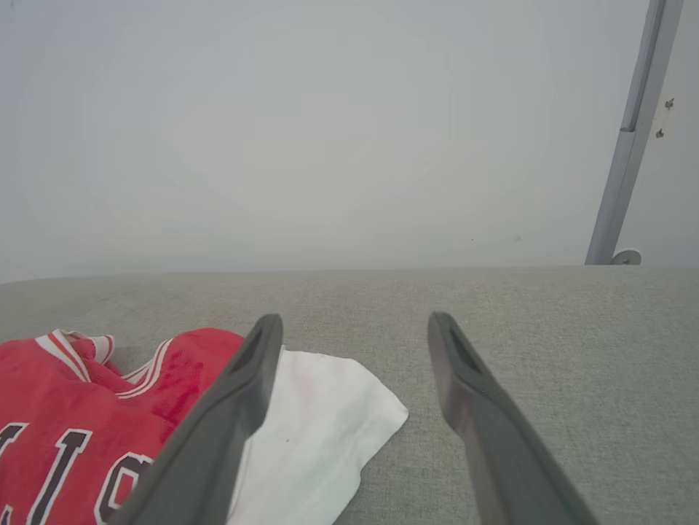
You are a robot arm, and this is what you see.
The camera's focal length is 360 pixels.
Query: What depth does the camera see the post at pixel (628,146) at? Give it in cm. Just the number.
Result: 47.9
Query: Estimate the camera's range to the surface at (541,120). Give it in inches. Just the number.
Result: 17.5
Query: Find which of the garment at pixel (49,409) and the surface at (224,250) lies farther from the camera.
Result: surface at (224,250)
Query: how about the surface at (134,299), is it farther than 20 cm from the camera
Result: Yes
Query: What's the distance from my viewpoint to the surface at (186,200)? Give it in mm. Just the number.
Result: 563
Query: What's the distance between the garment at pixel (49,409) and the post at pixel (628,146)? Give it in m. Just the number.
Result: 0.656
